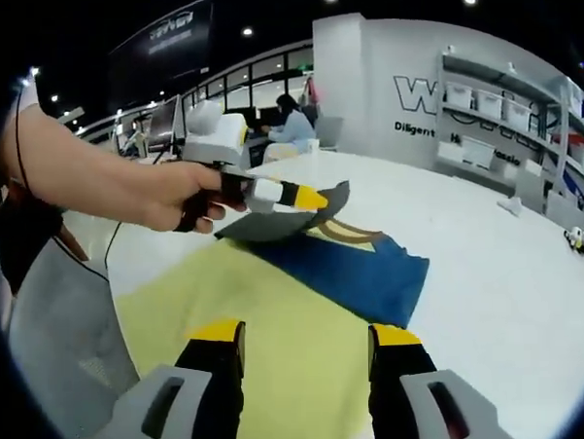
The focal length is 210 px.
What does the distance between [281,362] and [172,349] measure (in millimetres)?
134

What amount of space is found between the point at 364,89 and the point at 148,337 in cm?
279.8

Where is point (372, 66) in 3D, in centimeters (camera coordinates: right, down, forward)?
(99.6, -199.1, 196.5)

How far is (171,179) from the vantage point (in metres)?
0.175

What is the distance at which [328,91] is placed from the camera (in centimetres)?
229.2

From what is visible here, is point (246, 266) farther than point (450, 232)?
No

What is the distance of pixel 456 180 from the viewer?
0.744 meters

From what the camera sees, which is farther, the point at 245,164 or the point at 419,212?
the point at 245,164

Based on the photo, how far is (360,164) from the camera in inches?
35.09

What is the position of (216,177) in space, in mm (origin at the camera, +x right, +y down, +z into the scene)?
(-80, -45, 204)

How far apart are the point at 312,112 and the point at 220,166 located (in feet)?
8.559

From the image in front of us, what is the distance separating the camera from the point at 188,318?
0.225m

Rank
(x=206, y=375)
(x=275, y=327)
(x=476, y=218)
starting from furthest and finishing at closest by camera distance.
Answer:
(x=476, y=218)
(x=275, y=327)
(x=206, y=375)

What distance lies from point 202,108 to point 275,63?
167.10 inches

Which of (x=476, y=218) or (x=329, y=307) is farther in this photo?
(x=476, y=218)

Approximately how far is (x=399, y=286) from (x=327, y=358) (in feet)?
0.479

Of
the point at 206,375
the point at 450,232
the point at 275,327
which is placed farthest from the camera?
the point at 450,232

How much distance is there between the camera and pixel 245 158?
221.1 cm

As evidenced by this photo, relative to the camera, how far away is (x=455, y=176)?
1820 mm

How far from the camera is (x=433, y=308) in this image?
0.694ft

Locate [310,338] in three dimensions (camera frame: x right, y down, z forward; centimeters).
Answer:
(1.9, 13.2, 20.2)

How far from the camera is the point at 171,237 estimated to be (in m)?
0.410

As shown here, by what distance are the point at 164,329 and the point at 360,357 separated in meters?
0.243
